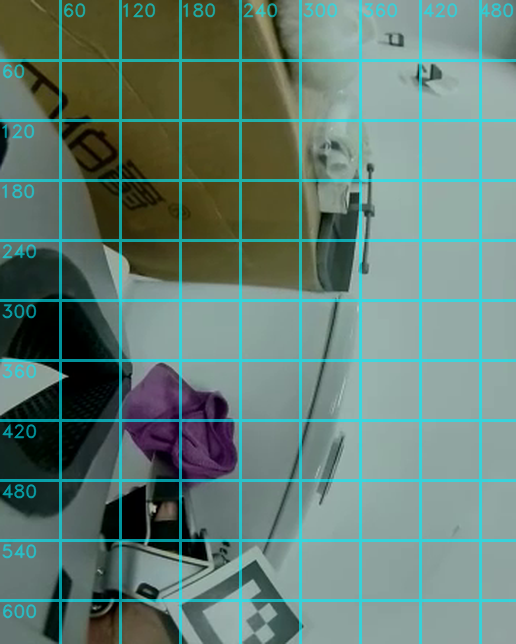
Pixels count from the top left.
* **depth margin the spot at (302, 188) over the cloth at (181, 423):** 7 cm
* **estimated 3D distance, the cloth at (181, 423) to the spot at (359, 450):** 34 cm
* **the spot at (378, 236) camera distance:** 47 cm
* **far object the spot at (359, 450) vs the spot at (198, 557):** The spot at (359, 450)
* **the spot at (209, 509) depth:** 18 cm
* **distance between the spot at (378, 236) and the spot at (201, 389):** 49 cm
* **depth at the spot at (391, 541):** 25 cm
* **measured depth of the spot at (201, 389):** 23 cm
